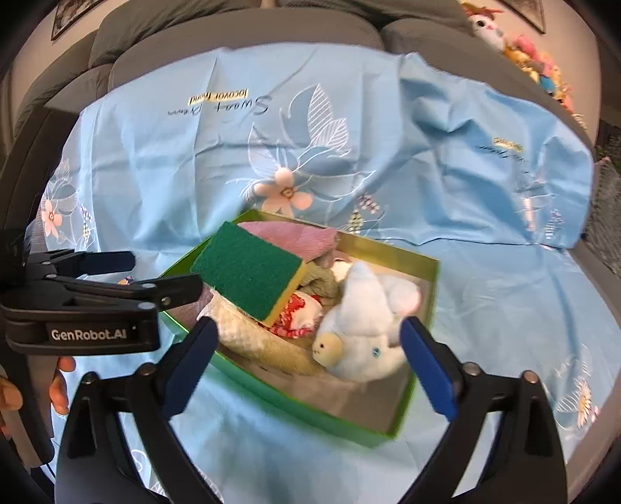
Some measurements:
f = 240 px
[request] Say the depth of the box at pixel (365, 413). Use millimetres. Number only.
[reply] 175
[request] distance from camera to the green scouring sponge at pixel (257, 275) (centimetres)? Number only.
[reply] 19.1
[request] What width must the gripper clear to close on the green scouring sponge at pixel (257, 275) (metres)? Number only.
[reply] 0.059
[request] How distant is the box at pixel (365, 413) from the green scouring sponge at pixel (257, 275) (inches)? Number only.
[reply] 6.2
